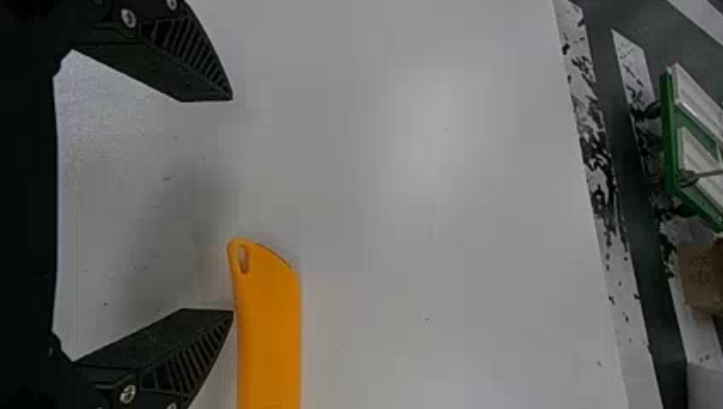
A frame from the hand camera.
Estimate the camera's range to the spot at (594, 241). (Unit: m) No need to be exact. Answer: The camera is 0.37 metres from the spot at (594, 241).
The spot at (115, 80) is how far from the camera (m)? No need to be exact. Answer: Close to 0.19 metres.
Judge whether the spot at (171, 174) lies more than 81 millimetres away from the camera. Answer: Yes
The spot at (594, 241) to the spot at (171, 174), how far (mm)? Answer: Close to 378 millimetres.
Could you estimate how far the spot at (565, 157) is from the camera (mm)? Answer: Depth: 386 millimetres.
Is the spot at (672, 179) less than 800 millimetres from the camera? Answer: No
